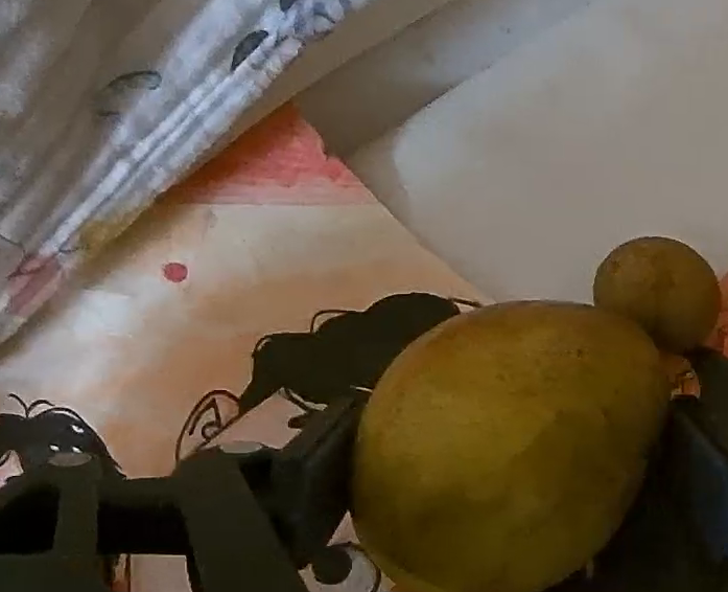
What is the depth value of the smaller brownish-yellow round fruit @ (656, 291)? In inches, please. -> about 6.4 inches
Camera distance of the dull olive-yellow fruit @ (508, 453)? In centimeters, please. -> about 12.2 centimeters
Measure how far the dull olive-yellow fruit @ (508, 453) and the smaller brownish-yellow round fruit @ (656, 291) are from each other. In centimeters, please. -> about 6.3 centimeters
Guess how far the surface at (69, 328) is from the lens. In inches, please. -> about 9.3 inches
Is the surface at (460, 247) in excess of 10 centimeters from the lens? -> yep
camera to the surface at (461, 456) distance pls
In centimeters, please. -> about 12.4 centimeters
